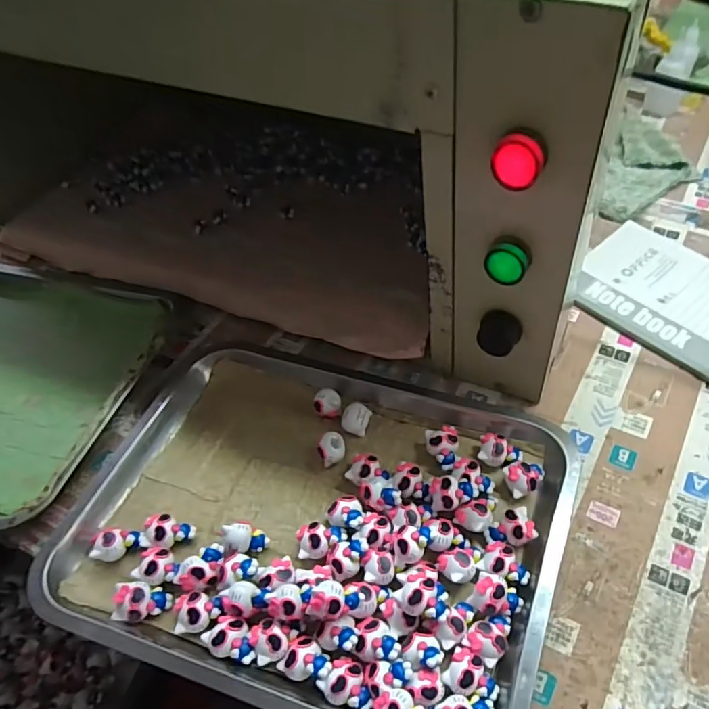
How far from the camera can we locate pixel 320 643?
0.32 m

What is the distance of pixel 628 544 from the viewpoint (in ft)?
1.15

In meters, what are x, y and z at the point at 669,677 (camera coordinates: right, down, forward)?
(0.199, 0.203, 0.286)

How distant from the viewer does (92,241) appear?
663 millimetres

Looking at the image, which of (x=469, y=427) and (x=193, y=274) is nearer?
(x=469, y=427)

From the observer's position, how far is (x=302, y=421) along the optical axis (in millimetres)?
454

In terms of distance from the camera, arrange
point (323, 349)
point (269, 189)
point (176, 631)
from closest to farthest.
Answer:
1. point (176, 631)
2. point (323, 349)
3. point (269, 189)

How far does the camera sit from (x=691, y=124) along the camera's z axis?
0.68 metres

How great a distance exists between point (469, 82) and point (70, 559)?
40.2 centimetres

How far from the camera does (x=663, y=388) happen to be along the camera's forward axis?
43.2cm

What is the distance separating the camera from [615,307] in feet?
1.61

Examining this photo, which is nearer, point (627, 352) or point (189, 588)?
point (189, 588)

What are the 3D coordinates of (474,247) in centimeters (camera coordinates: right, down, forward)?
(8.3, -6.9, 36.9)

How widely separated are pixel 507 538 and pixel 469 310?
172mm

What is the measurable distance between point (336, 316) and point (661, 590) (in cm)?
36.1

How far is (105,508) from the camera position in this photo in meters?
0.42

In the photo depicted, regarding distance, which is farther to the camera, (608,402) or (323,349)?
(323,349)

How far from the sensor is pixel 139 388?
1.653 feet

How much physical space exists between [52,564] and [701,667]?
446 mm

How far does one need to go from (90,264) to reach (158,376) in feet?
0.62

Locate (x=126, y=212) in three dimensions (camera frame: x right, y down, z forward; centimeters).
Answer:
(-25.2, -15.2, 69.1)

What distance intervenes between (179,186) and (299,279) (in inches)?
9.34

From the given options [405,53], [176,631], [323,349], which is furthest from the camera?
[323,349]
